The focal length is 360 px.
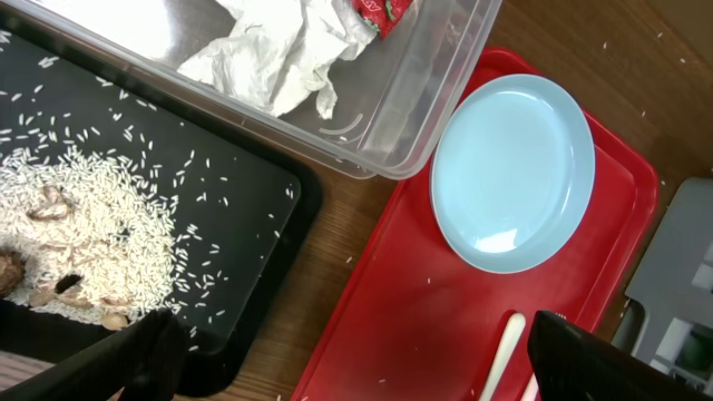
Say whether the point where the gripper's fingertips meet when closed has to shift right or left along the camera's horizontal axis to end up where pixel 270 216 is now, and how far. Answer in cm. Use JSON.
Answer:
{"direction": "left", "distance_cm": 6.9}

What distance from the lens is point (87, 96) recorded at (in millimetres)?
242

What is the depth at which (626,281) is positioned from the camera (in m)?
0.433

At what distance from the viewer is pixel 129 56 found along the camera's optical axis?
225mm

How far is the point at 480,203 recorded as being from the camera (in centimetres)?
34.8

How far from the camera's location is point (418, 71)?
1.000 ft

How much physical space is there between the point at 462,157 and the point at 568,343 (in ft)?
0.890

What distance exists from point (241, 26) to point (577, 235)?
15.26 inches

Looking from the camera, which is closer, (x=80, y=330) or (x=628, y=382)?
(x=628, y=382)

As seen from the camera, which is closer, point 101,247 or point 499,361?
point 101,247

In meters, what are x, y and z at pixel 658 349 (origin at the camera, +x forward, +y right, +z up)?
(0.388, 0.327, -0.160)

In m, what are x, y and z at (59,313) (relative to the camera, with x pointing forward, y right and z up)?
(0.254, -0.211, -0.079)

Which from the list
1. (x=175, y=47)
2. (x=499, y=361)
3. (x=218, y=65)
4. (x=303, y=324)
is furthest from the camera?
(x=499, y=361)

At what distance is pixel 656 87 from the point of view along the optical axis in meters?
0.402

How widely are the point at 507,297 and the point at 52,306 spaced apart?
0.392m

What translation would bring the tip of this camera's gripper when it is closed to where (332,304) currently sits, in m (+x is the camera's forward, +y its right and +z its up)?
(0.226, -0.021, -0.058)

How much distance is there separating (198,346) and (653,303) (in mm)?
481

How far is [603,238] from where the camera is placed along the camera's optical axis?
0.408 metres

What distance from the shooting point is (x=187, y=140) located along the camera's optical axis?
0.867ft

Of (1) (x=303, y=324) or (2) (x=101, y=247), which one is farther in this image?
(1) (x=303, y=324)

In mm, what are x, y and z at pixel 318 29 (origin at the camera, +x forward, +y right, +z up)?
(259, -28, 124)

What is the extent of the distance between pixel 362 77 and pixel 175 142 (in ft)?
0.496

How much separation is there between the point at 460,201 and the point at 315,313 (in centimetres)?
16.8

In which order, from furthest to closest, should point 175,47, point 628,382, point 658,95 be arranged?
point 658,95, point 175,47, point 628,382

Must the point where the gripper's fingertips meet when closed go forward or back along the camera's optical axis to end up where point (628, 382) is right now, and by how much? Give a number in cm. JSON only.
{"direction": "back", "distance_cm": 3.4}

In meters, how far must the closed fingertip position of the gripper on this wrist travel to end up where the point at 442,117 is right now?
0.150

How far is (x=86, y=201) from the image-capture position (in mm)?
248
